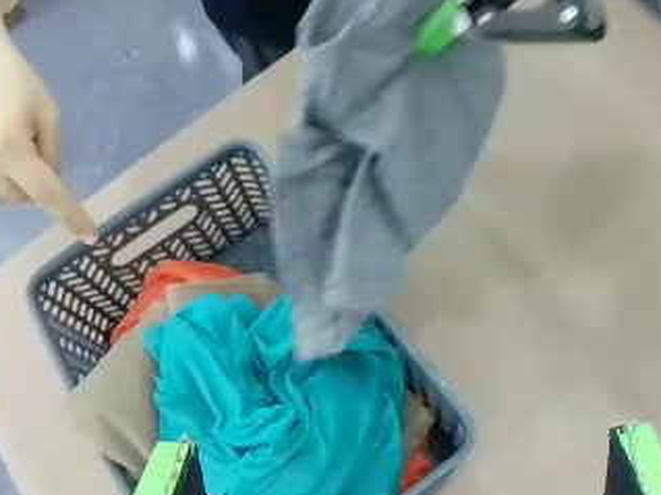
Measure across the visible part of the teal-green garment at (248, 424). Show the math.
Real span ~ 16.4 cm
Edges: (160, 424), (398, 424)
Span in pixels = 398 - 160 = 238 px
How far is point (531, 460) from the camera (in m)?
0.569
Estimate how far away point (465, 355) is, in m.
0.614
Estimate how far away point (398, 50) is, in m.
0.329
